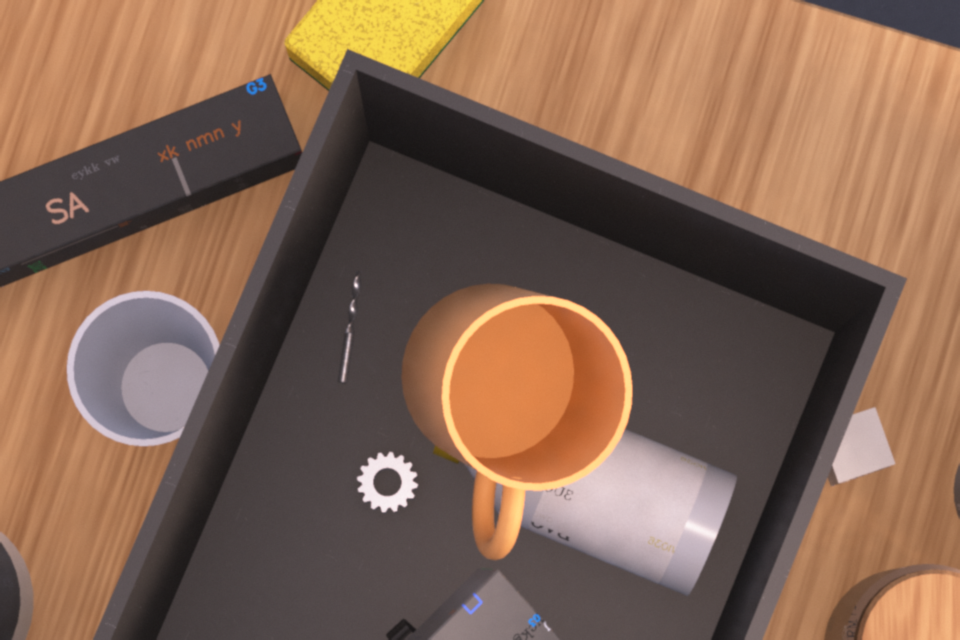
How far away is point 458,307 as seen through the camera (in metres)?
1.215

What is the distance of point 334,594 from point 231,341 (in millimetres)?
200

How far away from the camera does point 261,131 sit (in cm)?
131.3

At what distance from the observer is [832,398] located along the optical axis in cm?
121.1

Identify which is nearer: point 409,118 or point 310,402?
point 409,118

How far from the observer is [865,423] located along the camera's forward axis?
1311mm

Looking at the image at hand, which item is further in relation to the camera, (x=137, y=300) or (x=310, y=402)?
(x=310, y=402)

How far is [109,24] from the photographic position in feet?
4.468

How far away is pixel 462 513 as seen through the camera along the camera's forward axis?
1.330 m

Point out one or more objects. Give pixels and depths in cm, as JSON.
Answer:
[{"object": "gear", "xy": [387, 465], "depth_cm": 131.9}, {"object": "cube", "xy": [861, 449], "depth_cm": 130.9}]

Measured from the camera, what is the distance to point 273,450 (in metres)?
1.334

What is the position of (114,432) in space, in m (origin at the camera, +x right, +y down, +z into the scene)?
(-0.165, 0.051, 1.246)

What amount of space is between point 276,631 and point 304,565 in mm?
34

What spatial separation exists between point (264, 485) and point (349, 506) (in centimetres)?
4.2

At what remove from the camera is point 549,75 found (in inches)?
53.53

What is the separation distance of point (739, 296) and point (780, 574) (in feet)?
0.715

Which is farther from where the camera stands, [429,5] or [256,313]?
[429,5]

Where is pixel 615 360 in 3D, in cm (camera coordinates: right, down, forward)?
(5.8, 1.7, 118.7)
